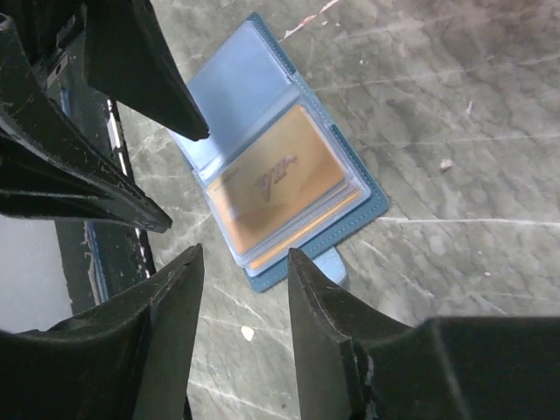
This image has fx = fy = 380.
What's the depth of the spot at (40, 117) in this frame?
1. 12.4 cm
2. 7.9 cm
1.
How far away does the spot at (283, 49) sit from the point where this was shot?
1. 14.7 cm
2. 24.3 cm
2.
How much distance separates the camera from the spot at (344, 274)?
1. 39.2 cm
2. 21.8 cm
2.
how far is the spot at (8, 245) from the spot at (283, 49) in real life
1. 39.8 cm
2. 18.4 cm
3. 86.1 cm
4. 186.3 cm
1.
